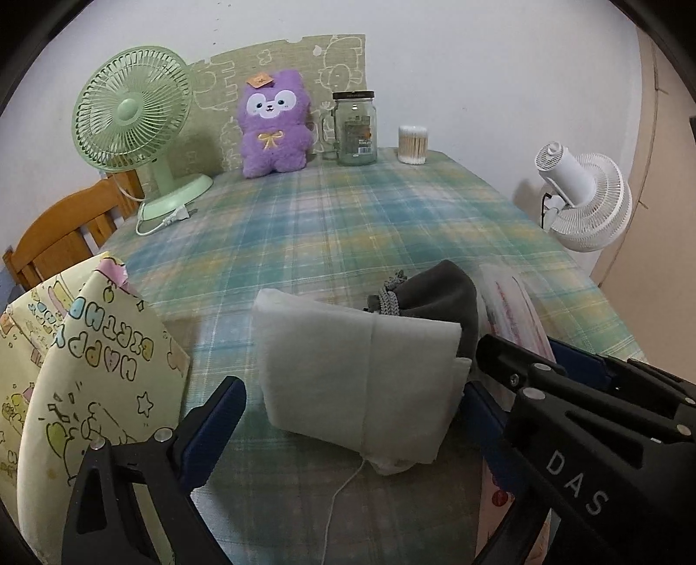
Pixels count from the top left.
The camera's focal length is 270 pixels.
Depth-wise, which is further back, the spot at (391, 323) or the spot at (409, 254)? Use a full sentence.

Of the spot at (391, 323) and the spot at (409, 254), the more remote from the camera is the spot at (409, 254).

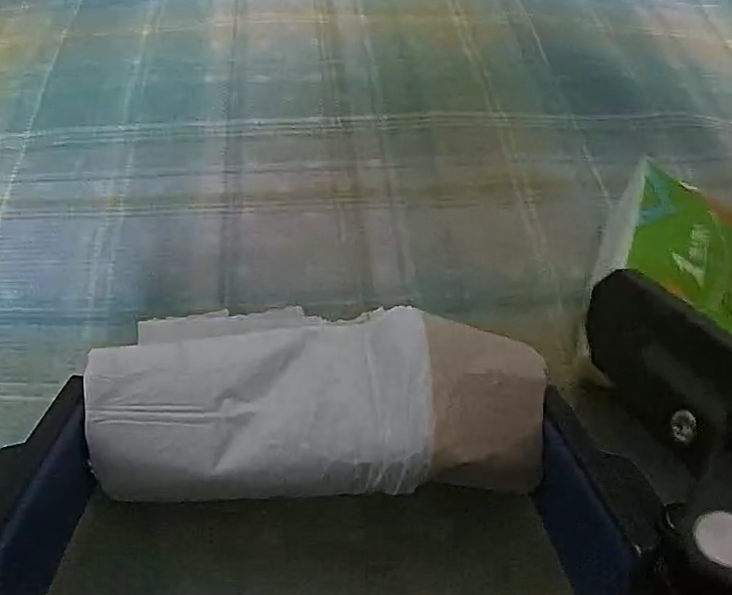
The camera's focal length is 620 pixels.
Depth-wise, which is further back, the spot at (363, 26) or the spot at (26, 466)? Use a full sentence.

Of the spot at (363, 26) and the spot at (26, 466), the more remote from the camera is the spot at (363, 26).

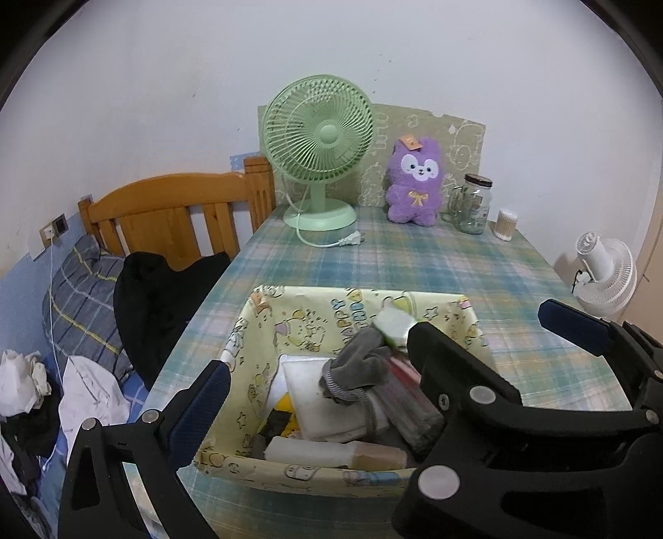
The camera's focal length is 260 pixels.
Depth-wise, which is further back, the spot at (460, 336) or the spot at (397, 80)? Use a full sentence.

Of the spot at (460, 336) and the spot at (397, 80), the more remote from the camera is the spot at (397, 80).

